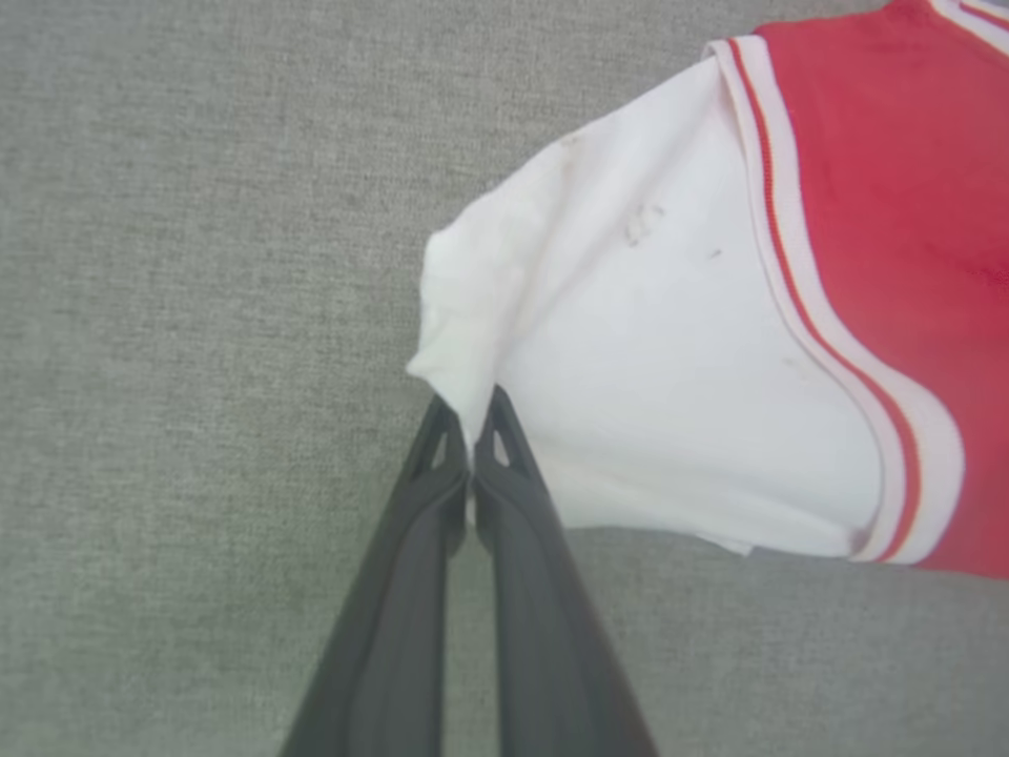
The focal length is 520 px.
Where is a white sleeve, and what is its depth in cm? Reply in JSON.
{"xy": [598, 301], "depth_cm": 13.5}
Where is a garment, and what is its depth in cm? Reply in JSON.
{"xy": [799, 292], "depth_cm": 14.4}
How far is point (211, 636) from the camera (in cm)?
12.0
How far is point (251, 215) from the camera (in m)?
0.13
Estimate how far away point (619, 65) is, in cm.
14.6
